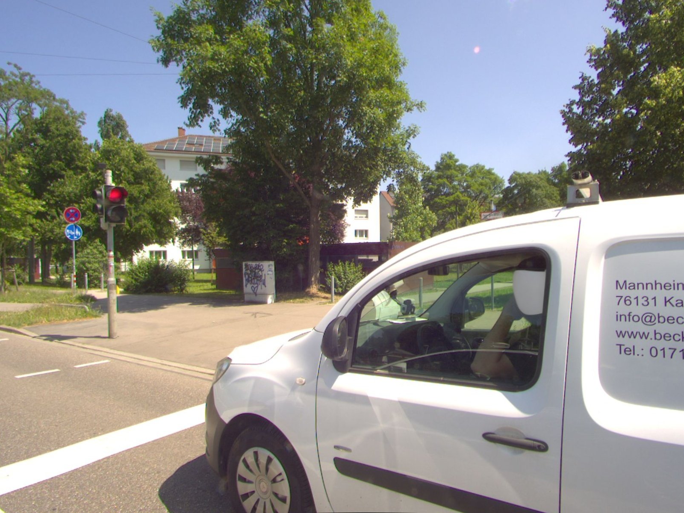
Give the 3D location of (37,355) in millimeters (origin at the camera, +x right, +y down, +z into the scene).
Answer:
(-5173, 1628, 7379)

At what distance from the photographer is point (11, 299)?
17.2 metres

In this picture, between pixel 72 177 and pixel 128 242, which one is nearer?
pixel 128 242

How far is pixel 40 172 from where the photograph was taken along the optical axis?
34.1 m

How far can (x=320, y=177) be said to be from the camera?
15459mm

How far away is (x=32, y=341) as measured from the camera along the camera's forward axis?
8864 millimetres

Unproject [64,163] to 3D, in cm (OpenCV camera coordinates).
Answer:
(-2145, -691, 3376)

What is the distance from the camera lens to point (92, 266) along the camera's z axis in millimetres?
26383

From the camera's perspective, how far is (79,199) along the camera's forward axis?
3327 centimetres

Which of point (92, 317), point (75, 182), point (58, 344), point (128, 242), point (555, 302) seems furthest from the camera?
point (75, 182)

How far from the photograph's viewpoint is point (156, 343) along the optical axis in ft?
26.5

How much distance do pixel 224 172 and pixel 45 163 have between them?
2600 centimetres

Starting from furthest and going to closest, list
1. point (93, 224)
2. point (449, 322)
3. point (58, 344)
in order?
point (93, 224)
point (58, 344)
point (449, 322)

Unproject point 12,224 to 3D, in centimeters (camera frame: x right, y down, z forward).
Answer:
(-1447, -136, 1924)

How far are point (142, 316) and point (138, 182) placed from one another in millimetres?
22640

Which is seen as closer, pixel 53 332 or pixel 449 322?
pixel 449 322

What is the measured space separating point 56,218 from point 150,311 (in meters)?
29.7

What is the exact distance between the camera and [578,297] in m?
1.42

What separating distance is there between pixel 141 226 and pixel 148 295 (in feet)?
41.4

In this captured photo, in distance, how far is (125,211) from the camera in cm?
883

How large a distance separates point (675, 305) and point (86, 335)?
10431mm

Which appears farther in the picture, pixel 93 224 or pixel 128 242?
pixel 128 242

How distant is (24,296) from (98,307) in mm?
5851
